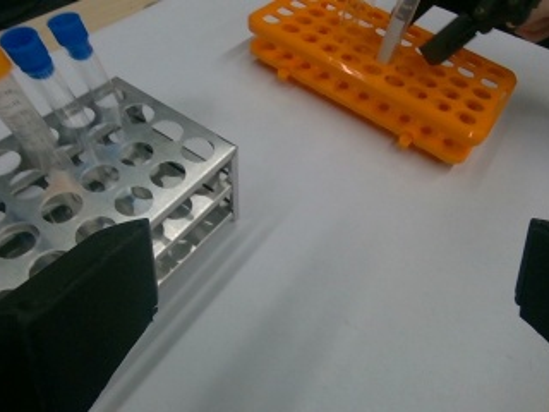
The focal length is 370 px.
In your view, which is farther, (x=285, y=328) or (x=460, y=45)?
(x=460, y=45)

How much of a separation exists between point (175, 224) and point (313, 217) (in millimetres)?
107

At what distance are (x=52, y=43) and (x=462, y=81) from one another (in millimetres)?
426

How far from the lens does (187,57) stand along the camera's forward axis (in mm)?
390

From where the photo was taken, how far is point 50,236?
0.179 m

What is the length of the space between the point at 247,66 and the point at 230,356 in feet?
0.941

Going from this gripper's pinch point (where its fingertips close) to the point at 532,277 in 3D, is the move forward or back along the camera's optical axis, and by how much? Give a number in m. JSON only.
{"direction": "back", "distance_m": 0.036}

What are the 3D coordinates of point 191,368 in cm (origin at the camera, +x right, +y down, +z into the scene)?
(-4.7, 9.4, 21.8)

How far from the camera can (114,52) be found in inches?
15.16

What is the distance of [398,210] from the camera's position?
0.968 feet

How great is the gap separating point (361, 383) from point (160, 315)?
129 millimetres

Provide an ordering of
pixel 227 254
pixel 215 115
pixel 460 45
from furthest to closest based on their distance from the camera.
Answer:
pixel 215 115, pixel 460 45, pixel 227 254

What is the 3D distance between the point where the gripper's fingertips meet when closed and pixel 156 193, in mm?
116

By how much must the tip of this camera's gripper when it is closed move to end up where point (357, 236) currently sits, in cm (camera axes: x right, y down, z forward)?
(4.5, 1.5, 16.6)

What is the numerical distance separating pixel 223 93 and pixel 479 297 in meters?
0.281

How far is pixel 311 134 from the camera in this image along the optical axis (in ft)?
1.105

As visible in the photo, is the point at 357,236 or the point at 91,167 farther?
the point at 357,236

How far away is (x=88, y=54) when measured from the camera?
210mm

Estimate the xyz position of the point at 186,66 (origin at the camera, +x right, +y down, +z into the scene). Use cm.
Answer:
(-8.8, -14.0, 38.1)

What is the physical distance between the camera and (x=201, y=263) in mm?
257

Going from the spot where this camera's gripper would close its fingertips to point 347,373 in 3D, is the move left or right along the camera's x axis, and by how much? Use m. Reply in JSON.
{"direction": "right", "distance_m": 0.026}

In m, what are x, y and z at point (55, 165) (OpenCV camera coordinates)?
(-0.114, -0.021, 0.203)

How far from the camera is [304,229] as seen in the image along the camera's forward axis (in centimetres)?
27.8

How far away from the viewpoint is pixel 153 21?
0.423 m

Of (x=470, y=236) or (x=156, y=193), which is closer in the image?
(x=156, y=193)

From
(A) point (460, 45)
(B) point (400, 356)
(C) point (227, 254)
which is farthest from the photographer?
(A) point (460, 45)

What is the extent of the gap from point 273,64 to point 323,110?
0.226 feet
